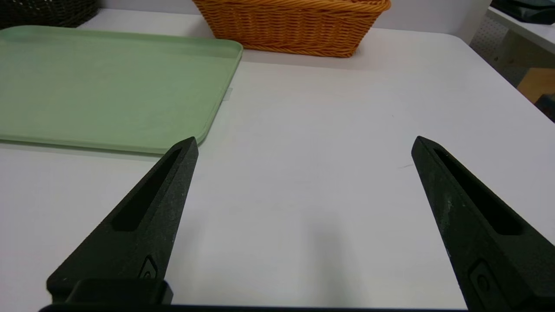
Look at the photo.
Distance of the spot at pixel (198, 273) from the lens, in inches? 7.2
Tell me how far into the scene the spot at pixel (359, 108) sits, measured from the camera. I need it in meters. 0.334
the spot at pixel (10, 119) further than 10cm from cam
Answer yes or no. Yes.
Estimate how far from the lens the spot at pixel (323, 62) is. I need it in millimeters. 427
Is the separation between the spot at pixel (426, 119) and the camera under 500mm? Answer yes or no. Yes.
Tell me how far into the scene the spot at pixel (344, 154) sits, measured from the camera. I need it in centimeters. 27.3
